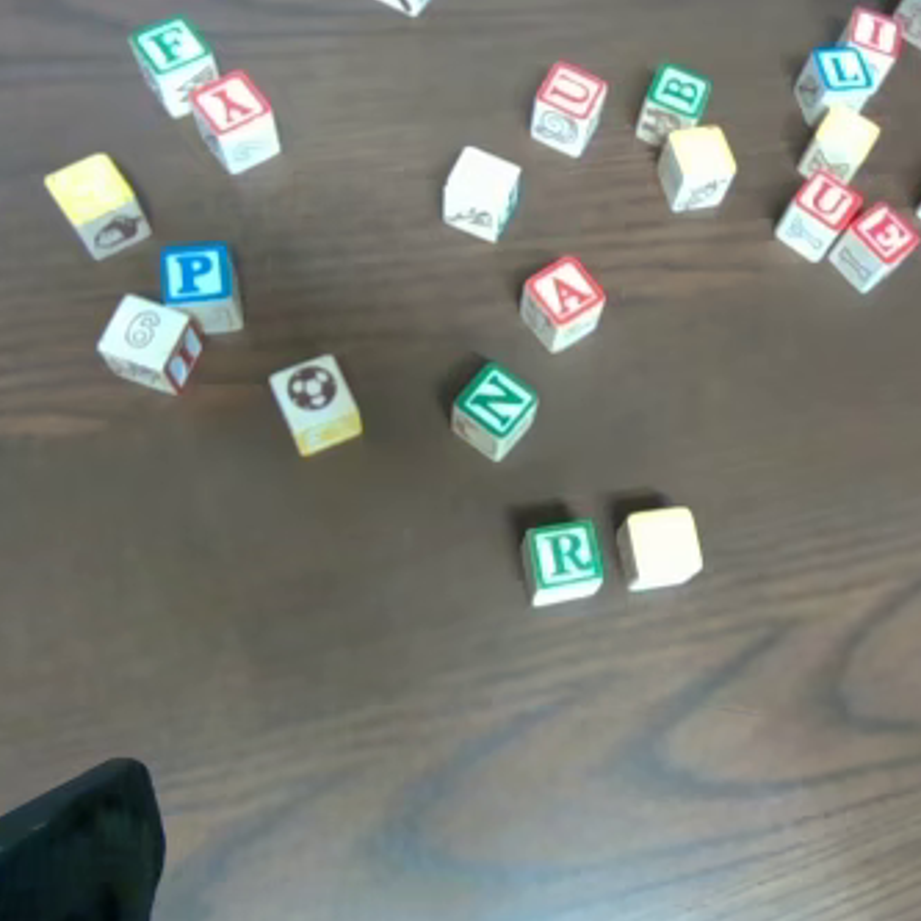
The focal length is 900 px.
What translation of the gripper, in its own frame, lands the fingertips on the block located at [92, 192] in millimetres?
left 229 mm, up 17 mm, forward 361 mm
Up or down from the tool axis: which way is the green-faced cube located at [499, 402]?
down
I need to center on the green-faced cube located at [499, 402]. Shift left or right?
left
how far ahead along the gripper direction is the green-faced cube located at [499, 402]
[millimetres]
320 mm
